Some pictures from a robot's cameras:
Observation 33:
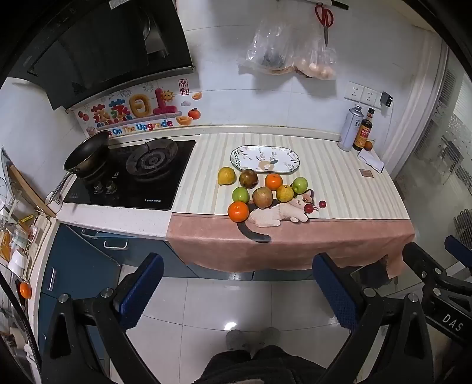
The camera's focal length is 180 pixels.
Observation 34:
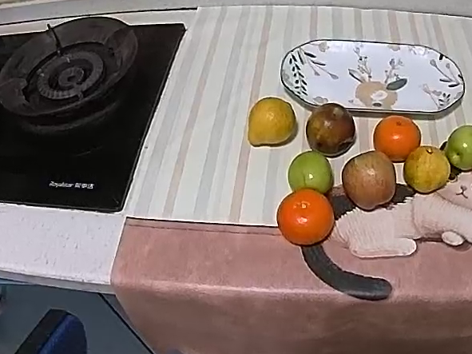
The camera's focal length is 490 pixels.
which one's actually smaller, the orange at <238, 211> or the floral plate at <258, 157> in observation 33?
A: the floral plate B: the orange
B

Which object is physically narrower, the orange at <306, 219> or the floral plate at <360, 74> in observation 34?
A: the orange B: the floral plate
A

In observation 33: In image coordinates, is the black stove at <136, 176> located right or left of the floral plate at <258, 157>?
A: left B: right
A

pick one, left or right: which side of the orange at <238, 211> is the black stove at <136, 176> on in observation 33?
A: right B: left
B

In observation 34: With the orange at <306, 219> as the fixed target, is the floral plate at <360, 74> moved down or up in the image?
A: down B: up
A

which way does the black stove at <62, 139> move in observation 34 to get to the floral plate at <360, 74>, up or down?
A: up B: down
A

